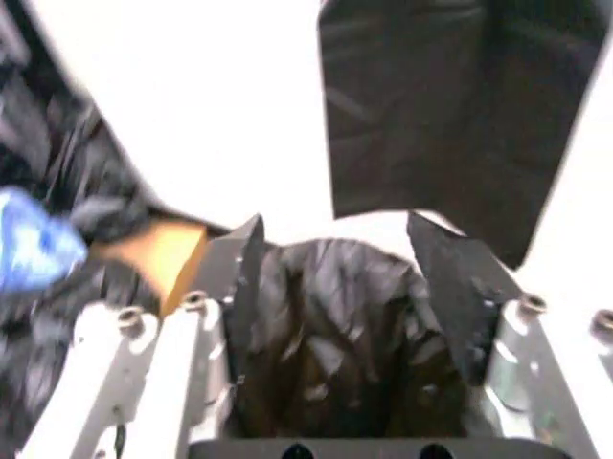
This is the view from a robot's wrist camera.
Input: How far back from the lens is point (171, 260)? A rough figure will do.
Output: 72 cm
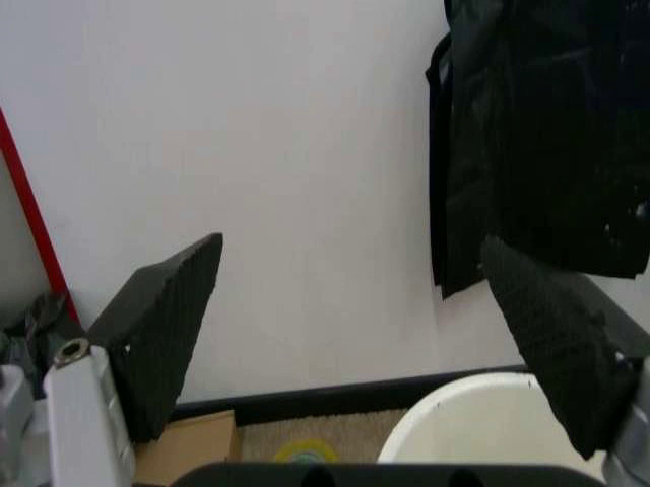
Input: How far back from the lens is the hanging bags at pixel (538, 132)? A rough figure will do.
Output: 45 cm
